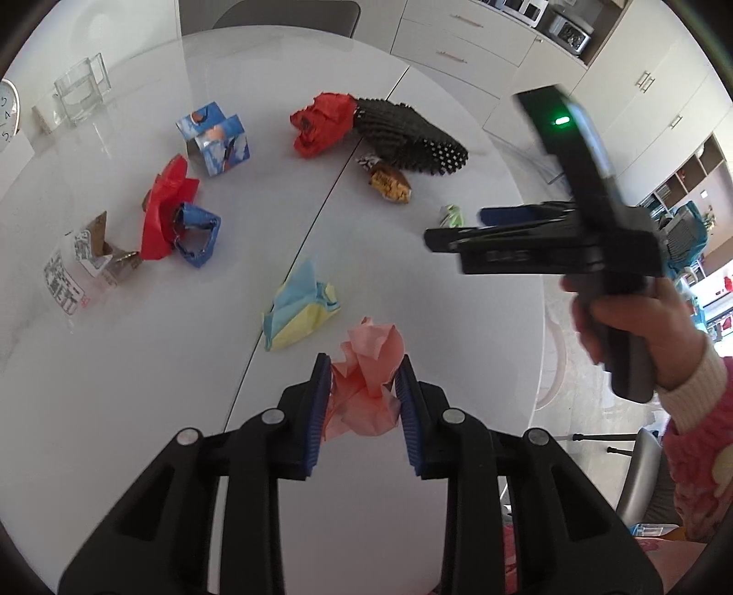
Input: Please verify whether the lens is less than 50 cm from the spot at pixel (515, 386). Format: JSON
Output: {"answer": true}
Input: Checking: how far is the spot at pixel (528, 361) from my camera right now in centimeters? Format: JSON
Output: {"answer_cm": 22.6}
Input: Is the spot at pixel (483, 78) located more distant from the camera compared to the spot at pixel (155, 437)? Format: JSON
Output: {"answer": true}
Input: camera to the spot at pixel (155, 331) distance pls
Give it in centimeters. Format: JSON
Output: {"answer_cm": 17.4}
Input: How far is the spot at pixel (487, 120) beyond the spot at pixel (317, 280) as seen from the camera in centimeters? Format: JSON
Output: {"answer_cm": 136.8}
